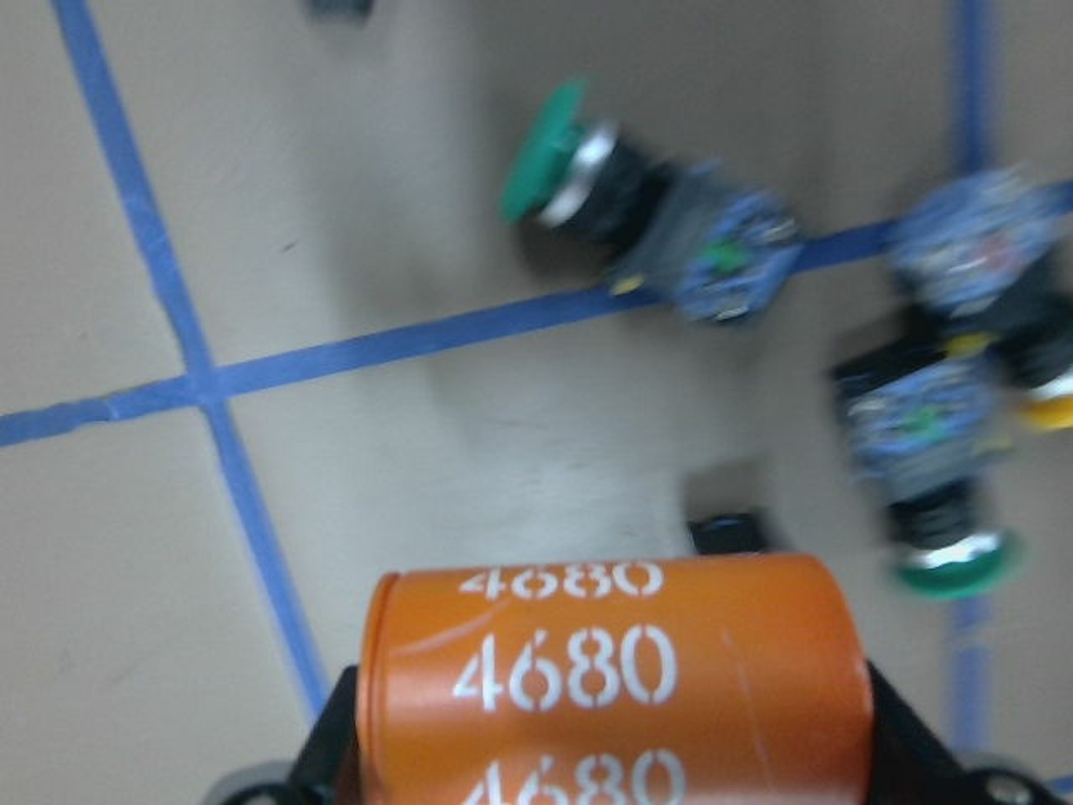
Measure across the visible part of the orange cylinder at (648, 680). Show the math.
True size ≈ 7.5 cm
Edges: (361, 680), (867, 680)
Apparent size = 867 − 361 = 506 px
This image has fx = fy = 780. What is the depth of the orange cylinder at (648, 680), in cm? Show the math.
Distance = focal length × true size ÷ apparent size = 780 × 7.5 ÷ 506 = 11.6 cm
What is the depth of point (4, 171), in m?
0.269
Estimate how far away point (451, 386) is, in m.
0.297
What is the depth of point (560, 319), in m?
0.287
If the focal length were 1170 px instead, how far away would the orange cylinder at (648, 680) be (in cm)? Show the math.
Distance = focal length × true size ÷ apparent size = 1170 × 7.5 ÷ 506 = 17.3 cm
